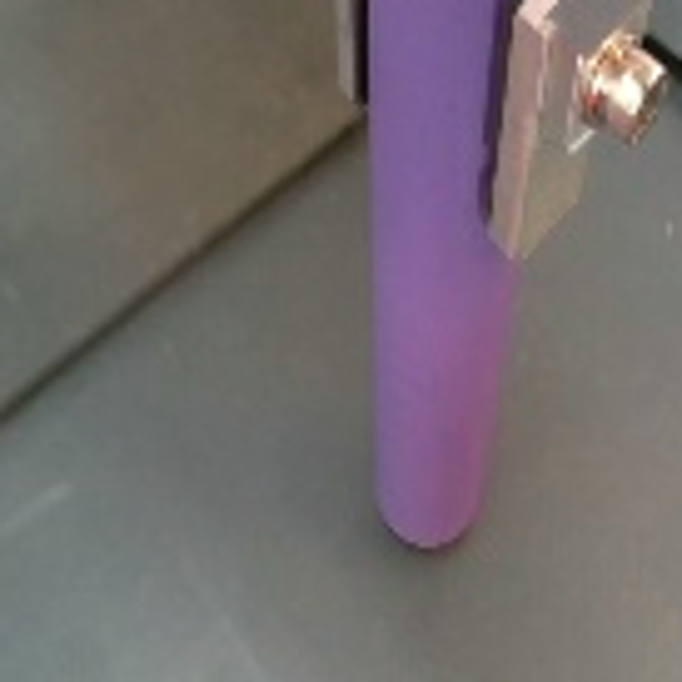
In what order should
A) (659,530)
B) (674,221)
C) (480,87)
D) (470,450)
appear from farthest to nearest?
(674,221) → (659,530) → (470,450) → (480,87)

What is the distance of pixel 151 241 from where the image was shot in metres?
0.281

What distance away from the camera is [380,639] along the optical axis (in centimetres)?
23.4

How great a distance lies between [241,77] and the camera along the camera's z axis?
29.0cm

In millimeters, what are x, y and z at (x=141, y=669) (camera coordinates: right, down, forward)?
(-57, 71, 235)

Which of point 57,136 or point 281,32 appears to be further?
point 281,32

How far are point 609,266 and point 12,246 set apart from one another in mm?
210

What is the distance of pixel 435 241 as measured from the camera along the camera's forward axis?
0.158 metres

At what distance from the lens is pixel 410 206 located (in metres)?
0.155

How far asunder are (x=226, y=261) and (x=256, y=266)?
0.038 feet

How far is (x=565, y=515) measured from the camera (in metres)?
0.247

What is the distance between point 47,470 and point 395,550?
0.378 ft

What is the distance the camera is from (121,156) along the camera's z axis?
274 millimetres

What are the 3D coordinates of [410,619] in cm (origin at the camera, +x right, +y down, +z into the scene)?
(2.1, 6.3, 23.6)

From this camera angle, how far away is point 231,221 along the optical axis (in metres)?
0.295

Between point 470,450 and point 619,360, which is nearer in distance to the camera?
point 470,450

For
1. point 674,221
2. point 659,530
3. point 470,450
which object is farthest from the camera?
point 674,221

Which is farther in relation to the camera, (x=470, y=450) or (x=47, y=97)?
(x=47, y=97)

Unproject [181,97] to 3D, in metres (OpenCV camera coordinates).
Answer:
(-0.057, -0.066, 0.281)

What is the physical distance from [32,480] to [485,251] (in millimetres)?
172

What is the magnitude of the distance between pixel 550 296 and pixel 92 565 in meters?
0.169

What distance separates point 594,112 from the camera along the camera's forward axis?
0.395ft

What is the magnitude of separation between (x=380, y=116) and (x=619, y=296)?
164 mm
